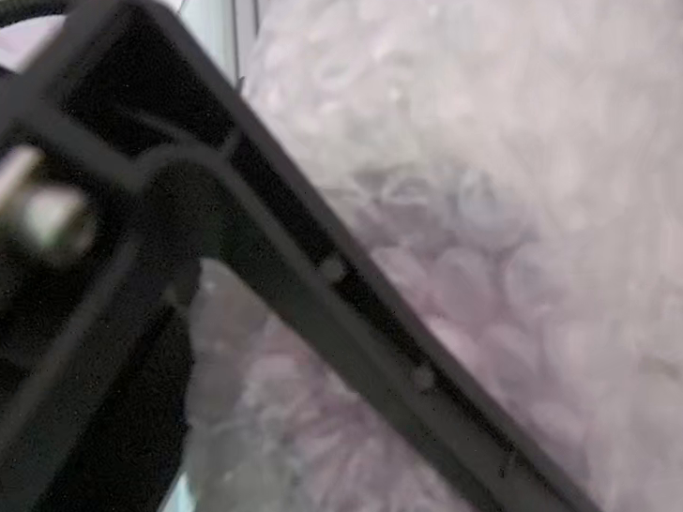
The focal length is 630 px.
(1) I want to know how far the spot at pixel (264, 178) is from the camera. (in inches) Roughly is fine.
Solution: 3 inches
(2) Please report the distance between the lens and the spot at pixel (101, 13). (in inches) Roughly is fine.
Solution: 3 inches
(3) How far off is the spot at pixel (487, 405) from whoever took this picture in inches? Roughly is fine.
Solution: 3 inches
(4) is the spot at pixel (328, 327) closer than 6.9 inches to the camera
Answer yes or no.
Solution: yes
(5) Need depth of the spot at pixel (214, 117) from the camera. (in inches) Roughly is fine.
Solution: 3 inches
